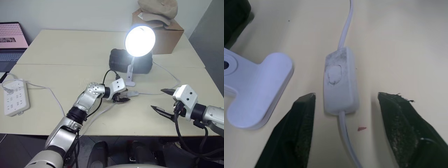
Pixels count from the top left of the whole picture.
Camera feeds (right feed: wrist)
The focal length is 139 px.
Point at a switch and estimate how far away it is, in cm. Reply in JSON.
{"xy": [340, 82], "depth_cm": 10.4}
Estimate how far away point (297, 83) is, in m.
0.137
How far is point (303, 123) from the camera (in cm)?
7.2
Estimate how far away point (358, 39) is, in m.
0.156
